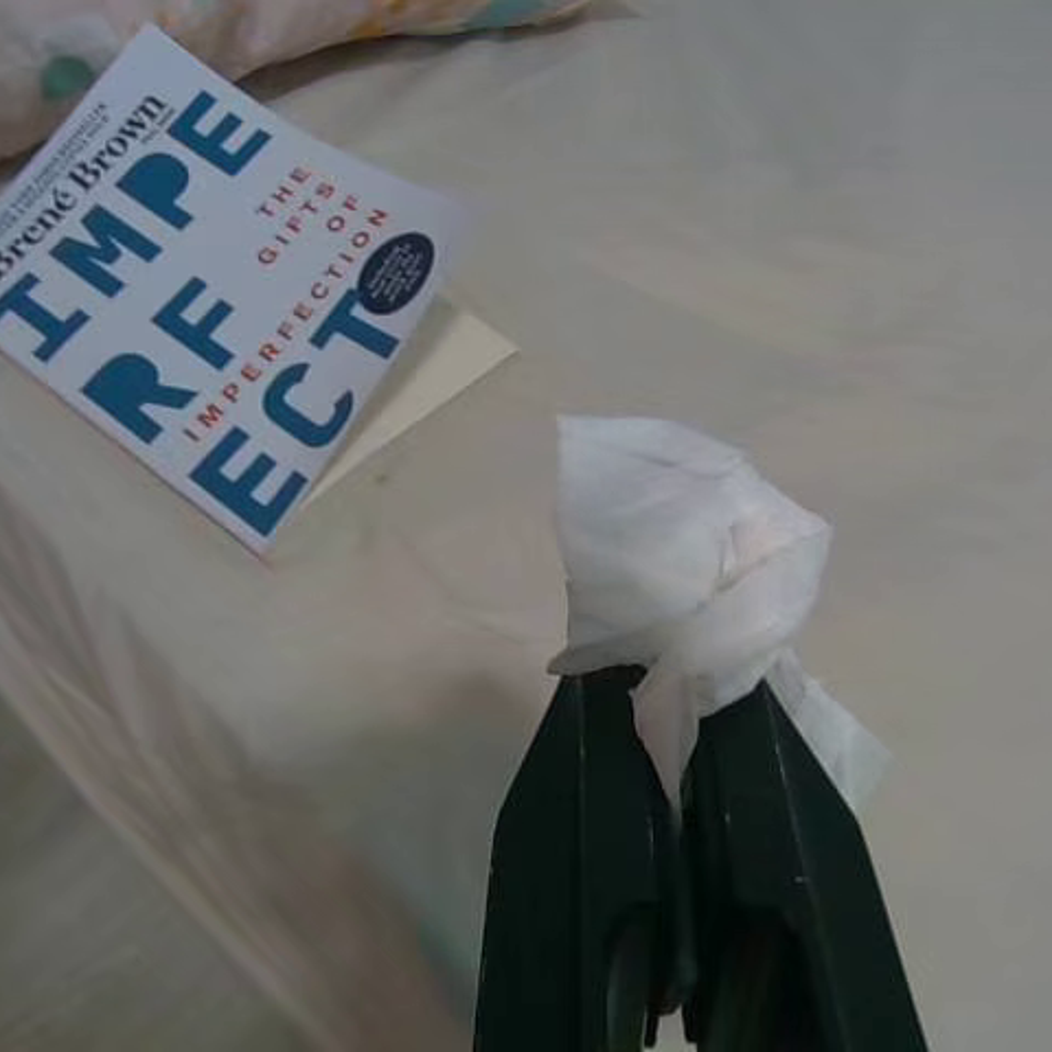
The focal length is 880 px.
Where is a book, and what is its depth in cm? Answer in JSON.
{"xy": [196, 275], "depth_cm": 32.8}
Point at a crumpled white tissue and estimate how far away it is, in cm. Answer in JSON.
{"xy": [702, 562], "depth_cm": 8.1}
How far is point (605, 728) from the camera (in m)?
0.076
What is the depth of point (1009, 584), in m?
0.336
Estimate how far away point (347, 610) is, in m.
0.290
